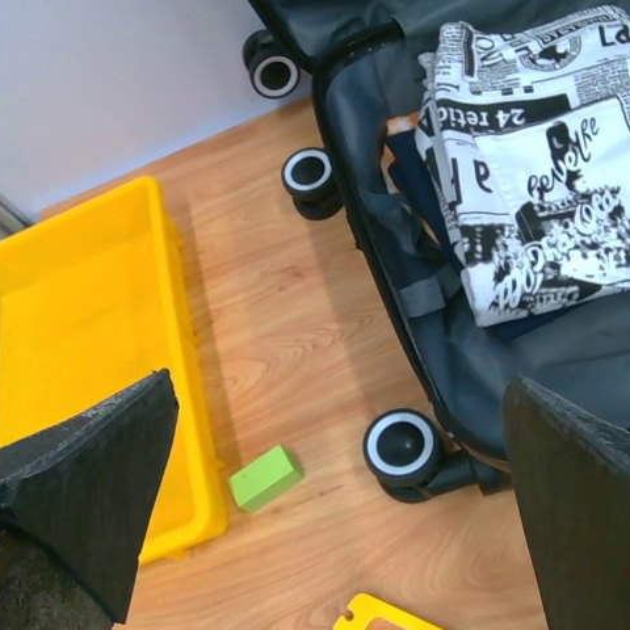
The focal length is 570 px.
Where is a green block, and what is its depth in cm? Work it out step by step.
Location: (264, 478)
Endpoints: (234, 499), (293, 460)
Apparent size = √((293 − 234)² + (499 − 460)²) = 71 px
Physical size ≈ 5.3 cm
Depth = focal length × physical size / apparent size = 570 × 5.3 / 71 = 42.5 cm
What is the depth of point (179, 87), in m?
0.622
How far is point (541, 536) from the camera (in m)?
0.120
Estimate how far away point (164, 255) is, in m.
0.514
